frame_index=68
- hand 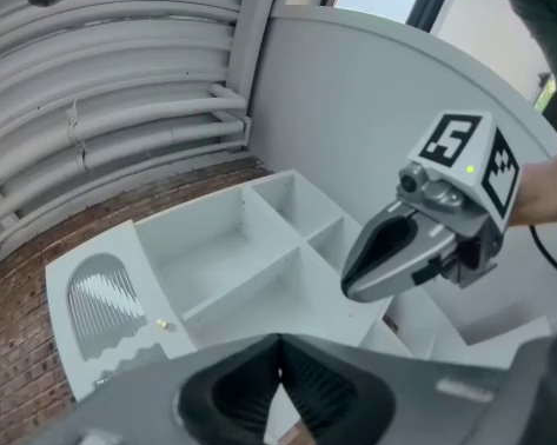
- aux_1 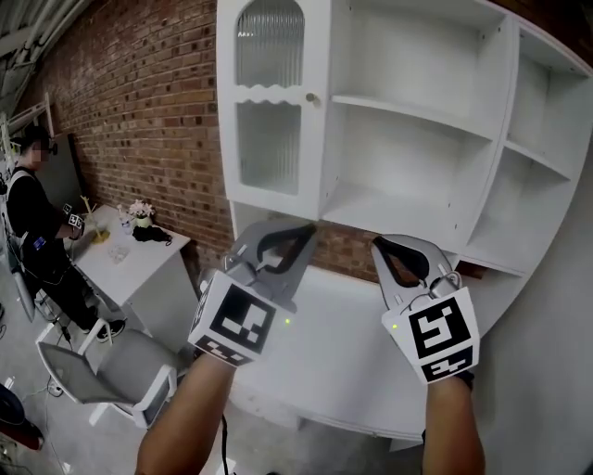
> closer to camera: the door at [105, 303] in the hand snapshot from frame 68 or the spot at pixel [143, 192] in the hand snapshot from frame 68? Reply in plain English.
Looks like the door at [105, 303] in the hand snapshot from frame 68.
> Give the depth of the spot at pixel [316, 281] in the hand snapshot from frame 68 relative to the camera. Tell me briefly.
Looks like 55.6 cm.
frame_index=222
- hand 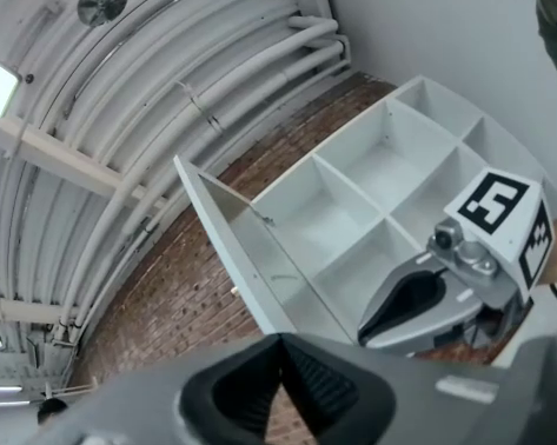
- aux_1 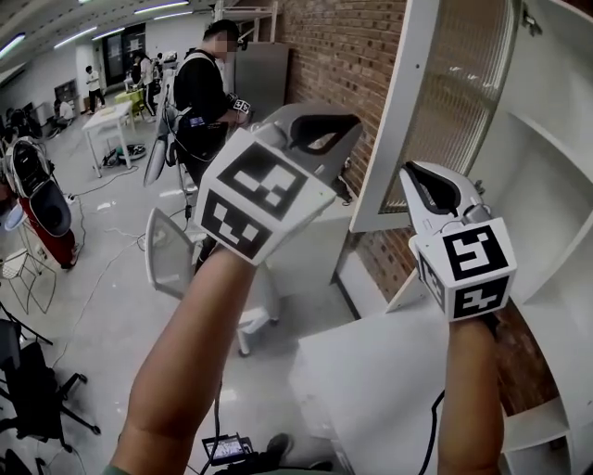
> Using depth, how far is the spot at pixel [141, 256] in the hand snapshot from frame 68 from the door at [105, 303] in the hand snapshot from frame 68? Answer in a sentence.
The distance is about 14.4 cm.
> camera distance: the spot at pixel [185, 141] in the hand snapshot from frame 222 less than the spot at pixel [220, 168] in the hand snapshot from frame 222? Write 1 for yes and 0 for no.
1
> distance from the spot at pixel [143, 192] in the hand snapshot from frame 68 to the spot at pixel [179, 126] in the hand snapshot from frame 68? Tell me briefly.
58.1 cm
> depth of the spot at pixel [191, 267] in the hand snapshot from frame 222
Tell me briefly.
About 99.4 cm from the camera.
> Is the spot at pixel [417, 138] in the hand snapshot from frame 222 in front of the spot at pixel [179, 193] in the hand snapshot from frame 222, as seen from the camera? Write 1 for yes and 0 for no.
1
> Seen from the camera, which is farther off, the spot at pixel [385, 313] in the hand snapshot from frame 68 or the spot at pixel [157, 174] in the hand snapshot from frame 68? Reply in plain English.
Probably the spot at pixel [157, 174] in the hand snapshot from frame 68.
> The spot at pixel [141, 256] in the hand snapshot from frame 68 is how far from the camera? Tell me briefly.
Roughly 36.5 cm.
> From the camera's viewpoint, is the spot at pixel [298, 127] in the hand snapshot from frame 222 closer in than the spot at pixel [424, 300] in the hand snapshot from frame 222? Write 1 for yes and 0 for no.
0
